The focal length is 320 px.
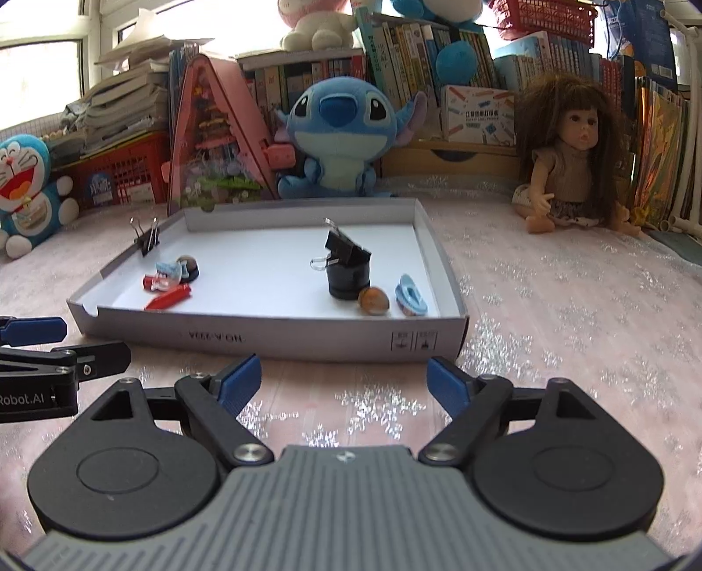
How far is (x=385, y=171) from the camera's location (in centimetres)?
50.0

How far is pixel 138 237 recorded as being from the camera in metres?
0.31

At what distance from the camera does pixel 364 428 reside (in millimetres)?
156

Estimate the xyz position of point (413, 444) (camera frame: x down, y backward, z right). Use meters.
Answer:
(0.082, -0.146, 0.033)

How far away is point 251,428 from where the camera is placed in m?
0.15

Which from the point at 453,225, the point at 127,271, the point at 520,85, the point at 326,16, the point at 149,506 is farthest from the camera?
the point at 326,16

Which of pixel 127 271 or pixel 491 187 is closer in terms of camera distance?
pixel 127 271

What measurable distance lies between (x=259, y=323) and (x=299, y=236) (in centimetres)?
19.1

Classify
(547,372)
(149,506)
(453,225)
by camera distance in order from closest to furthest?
(149,506) < (547,372) < (453,225)

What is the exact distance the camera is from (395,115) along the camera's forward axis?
434 mm

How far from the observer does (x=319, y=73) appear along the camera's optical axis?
0.47 m

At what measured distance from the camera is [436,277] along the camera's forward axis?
260mm

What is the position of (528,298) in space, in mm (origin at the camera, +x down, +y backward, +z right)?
(16, -247, 153)

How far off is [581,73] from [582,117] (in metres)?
0.21

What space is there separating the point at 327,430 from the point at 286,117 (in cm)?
43.8

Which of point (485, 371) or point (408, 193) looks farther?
point (408, 193)

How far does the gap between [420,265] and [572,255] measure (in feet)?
0.62

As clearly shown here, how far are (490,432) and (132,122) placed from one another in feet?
2.14

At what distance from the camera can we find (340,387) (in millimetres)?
181

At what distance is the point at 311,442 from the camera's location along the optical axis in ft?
0.49

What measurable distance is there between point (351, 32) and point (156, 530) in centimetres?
65.7

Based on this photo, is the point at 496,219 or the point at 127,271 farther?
the point at 496,219

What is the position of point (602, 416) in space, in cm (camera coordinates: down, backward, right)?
(3.6, -6.1, 6.7)
